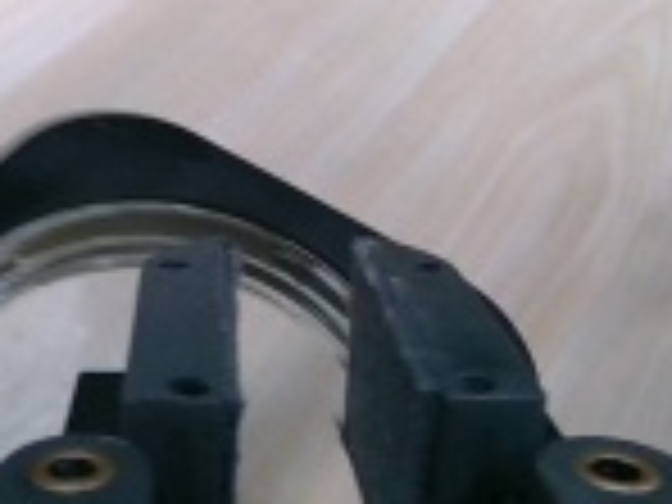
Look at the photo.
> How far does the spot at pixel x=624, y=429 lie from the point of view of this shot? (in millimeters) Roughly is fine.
229 mm
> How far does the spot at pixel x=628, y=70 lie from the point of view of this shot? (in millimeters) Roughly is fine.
323 mm
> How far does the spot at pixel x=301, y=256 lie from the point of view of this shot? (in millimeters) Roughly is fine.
116 mm
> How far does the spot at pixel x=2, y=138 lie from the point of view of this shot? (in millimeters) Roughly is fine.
237 mm
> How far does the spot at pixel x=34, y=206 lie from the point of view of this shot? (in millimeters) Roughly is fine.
118 mm
